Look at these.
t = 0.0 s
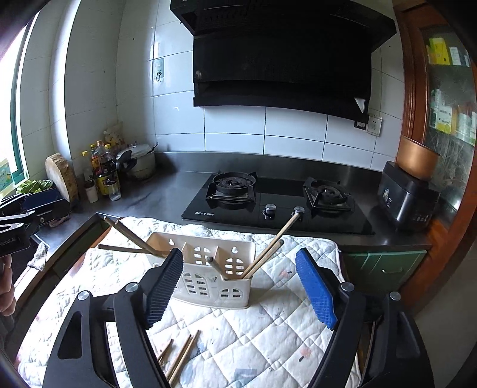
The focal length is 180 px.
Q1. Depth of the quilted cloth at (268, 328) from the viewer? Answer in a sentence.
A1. Its depth is about 293 mm.

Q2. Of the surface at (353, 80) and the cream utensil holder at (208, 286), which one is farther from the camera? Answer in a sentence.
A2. That would be the surface at (353, 80).

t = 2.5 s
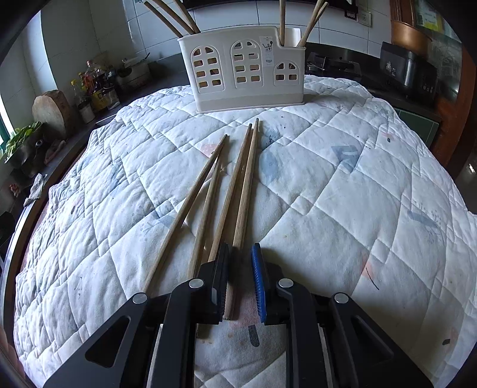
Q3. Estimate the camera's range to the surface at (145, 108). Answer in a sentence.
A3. Its depth is about 382 mm.

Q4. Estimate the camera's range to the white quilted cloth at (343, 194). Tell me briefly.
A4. Roughly 149 mm.

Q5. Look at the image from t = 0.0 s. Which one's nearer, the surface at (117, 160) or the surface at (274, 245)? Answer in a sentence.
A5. The closer one is the surface at (274, 245).

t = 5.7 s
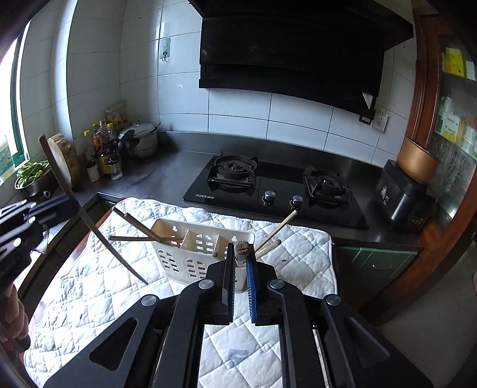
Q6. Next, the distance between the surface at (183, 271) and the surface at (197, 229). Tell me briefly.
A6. Roughly 93 mm.

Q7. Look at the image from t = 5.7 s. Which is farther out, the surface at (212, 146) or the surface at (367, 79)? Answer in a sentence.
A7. I'd go with the surface at (212, 146).

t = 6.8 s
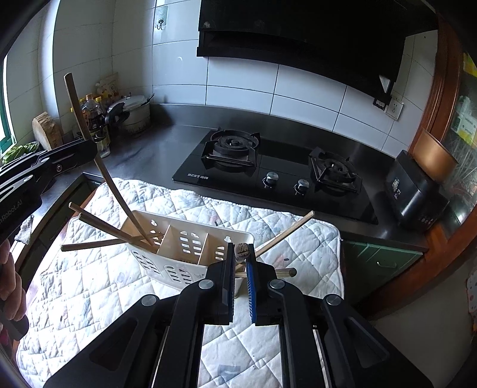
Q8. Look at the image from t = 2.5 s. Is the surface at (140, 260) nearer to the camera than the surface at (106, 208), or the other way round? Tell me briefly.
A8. The surface at (140, 260), by the look of it.

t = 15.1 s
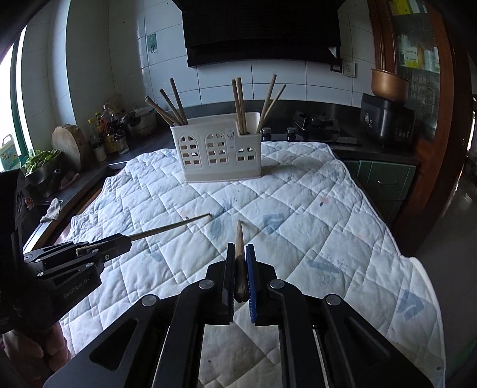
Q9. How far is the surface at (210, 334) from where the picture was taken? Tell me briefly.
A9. Roughly 168 mm.

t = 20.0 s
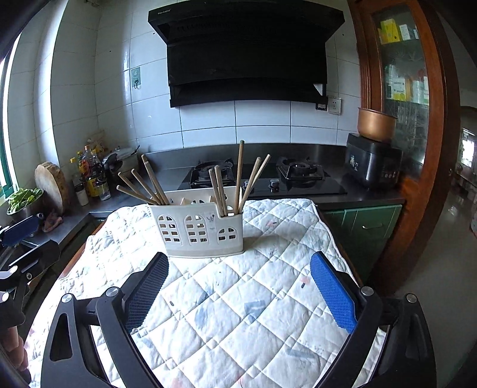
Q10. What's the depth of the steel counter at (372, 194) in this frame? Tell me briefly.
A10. Around 680 mm.

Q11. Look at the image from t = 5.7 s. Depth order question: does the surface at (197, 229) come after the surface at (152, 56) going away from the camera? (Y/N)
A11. N

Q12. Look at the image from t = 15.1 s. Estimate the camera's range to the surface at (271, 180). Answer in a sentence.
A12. The depth is 411 mm.

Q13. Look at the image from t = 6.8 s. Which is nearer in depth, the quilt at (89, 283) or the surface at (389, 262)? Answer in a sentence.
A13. The quilt at (89, 283) is the nearer one.

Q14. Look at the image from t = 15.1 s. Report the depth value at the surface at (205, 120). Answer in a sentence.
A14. It's 397 mm away.

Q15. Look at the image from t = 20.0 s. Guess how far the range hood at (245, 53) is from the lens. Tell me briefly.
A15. About 730 mm from the camera.

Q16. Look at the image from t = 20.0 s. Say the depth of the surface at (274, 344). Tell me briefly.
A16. Depth: 222 mm.

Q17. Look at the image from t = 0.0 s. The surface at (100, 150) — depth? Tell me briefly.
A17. Depth: 710 mm.

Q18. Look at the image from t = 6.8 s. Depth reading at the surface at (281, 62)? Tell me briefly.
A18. About 573 mm from the camera.

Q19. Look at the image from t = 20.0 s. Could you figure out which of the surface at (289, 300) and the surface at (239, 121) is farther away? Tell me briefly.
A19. Looks like the surface at (239, 121).

